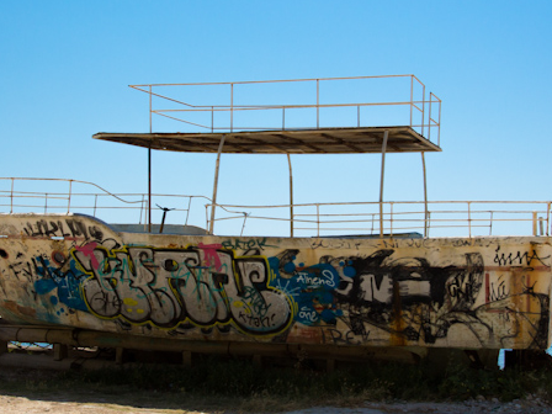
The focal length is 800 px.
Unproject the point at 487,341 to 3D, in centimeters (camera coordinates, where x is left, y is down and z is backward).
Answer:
(-365, 233, -1375)

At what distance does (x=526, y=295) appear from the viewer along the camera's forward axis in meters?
13.5

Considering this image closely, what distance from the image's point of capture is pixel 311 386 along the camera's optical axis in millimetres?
13755

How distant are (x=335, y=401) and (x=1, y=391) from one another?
597 centimetres

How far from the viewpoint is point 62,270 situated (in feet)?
51.8

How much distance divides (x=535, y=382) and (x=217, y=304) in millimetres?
5709

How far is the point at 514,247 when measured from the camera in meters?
13.5

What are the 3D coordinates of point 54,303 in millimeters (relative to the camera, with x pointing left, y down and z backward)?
(4469, 1961, -16095)

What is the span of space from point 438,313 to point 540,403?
7.20 ft

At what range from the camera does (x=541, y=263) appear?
1346 centimetres

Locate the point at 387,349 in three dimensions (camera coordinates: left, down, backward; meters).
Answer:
(-2.00, 2.56, -14.31)

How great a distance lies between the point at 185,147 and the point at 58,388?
5419 mm

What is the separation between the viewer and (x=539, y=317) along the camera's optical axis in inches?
532

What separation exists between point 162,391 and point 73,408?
200cm

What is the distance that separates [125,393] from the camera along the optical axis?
1412 centimetres

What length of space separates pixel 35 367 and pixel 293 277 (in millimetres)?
5850

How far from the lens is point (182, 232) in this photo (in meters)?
16.2

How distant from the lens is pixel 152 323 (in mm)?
15359
